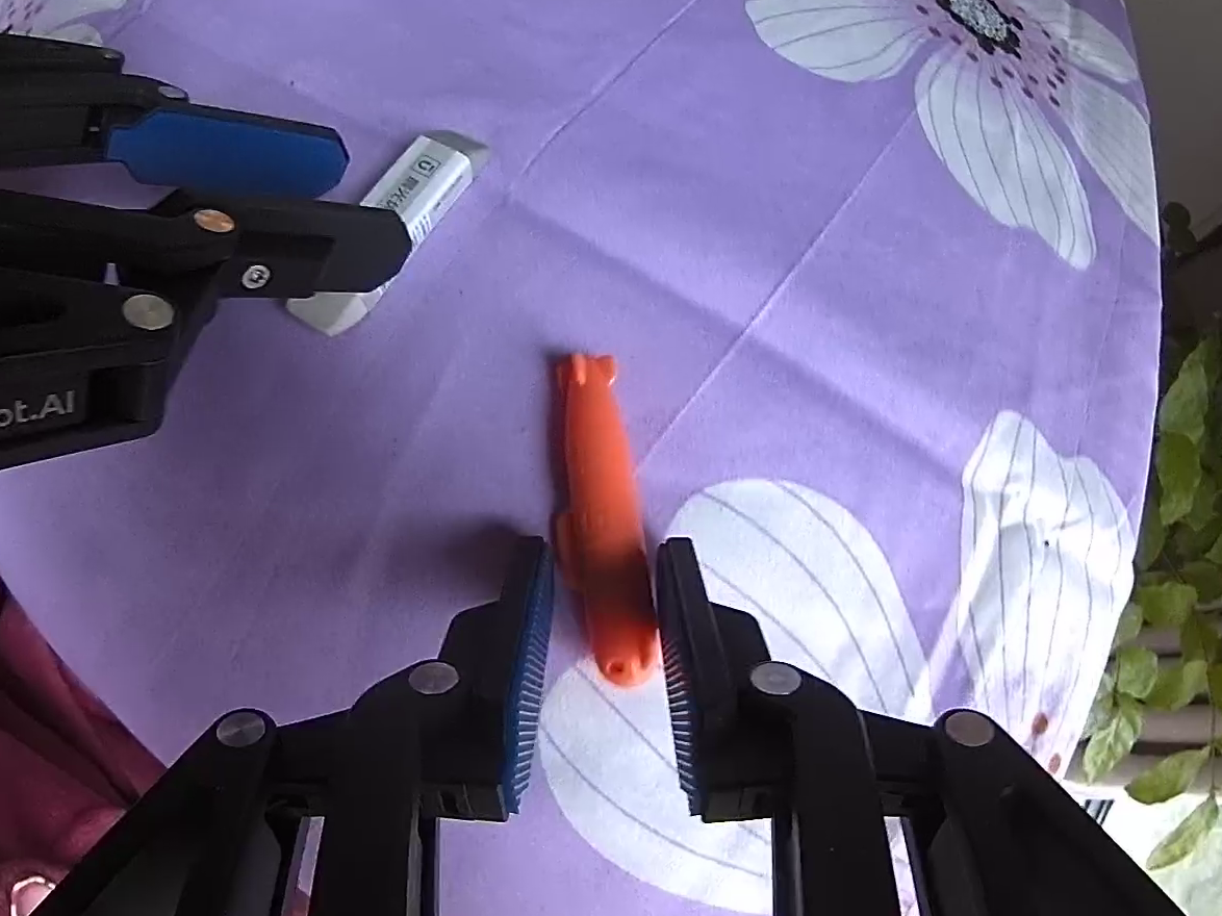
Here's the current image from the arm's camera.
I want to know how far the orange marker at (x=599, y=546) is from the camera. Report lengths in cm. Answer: Somewhere near 12cm.
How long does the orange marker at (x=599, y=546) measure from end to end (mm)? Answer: It comes to about 69mm.
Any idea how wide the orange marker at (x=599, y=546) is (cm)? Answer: Approximately 2cm.
